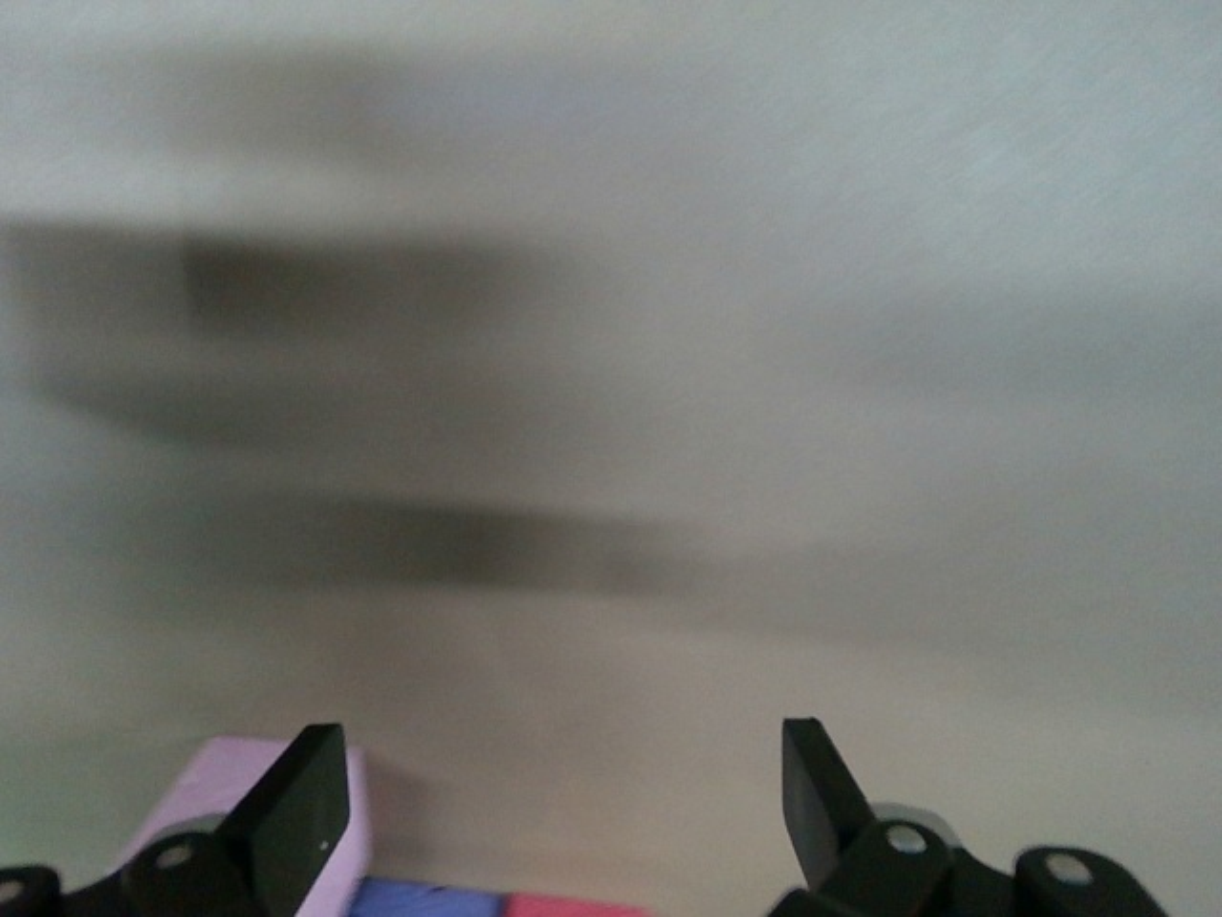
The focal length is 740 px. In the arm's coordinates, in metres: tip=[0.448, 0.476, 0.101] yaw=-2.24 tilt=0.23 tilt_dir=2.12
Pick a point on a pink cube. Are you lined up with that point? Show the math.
Pink cube: at (220, 791)
Spot straight below the gripper: (605, 536)
Gap right in the image: about -0.145 m
Gap up in the image: about -0.098 m
Image right, in the arm's axes = (cos(yaw), sin(yaw)) = (cos(-2.24), sin(-2.24)) = (-0.620, -0.784)
Image up, in the arm's axes = (-sin(yaw), cos(yaw)) = (0.784, -0.620)
Move = gap right * image right + gap up * image up = -0.145 * (-0.620, -0.784) + (-0.098) * (0.784, -0.620) = (0.013, 0.174) m
New position = tip + move = (0.448, 0.476) + (0.013, 0.174) = (0.461, 0.650) m
Distance to move = sqrt(0.013^2 + 0.174^2) = 0.174 m
Lined up (within 0.02 m)? 0.174 >= 0.02, so no
